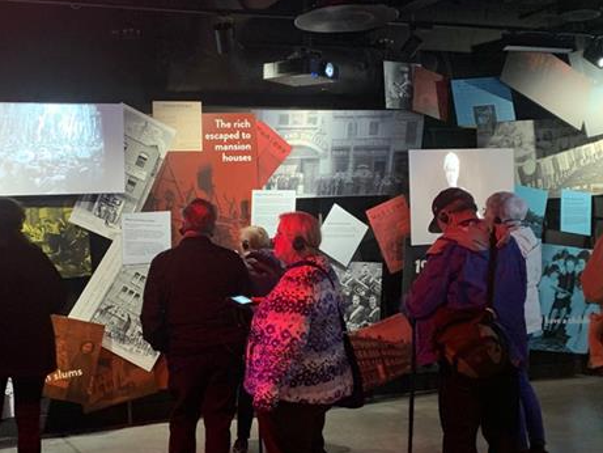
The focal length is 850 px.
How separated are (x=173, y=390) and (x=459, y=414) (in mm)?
1370

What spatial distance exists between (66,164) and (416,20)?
2.86 meters

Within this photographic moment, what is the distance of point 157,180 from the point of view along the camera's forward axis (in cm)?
606

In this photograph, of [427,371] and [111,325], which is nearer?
[111,325]

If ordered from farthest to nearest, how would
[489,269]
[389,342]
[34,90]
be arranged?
[389,342]
[34,90]
[489,269]

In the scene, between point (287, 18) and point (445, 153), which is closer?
point (287, 18)

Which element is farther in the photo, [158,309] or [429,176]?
[429,176]

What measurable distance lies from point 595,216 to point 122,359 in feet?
14.4

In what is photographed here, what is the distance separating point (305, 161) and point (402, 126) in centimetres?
93

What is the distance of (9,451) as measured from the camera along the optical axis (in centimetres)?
539

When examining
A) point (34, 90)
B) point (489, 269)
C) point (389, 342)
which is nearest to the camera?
point (489, 269)

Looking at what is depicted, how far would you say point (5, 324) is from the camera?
388cm

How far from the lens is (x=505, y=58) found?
7514 millimetres

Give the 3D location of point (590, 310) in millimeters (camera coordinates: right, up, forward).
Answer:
(2520, -748, 7738)

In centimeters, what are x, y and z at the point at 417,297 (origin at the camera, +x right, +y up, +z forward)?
(51, -32, 382)

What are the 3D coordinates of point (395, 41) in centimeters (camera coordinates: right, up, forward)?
(75, 149, 705)

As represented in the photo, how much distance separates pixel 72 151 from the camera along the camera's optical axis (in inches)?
224

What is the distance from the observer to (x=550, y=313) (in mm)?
7574

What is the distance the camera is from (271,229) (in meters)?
6.46

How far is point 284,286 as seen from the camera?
3.34m

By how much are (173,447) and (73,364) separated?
1.80 meters

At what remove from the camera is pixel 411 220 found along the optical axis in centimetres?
706

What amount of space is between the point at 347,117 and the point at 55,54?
2.35 metres
